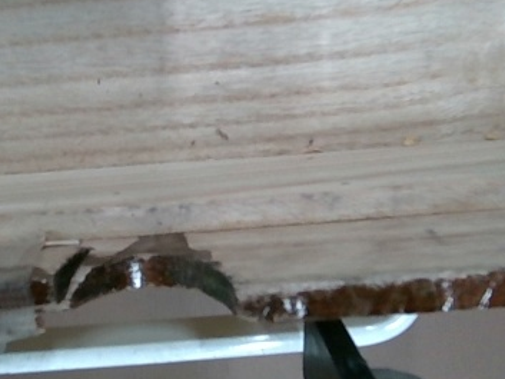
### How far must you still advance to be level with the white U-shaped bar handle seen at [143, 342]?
About 0.9 cm.

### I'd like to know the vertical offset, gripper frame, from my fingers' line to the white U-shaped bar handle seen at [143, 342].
That's 0.8 cm down, gripper frame.

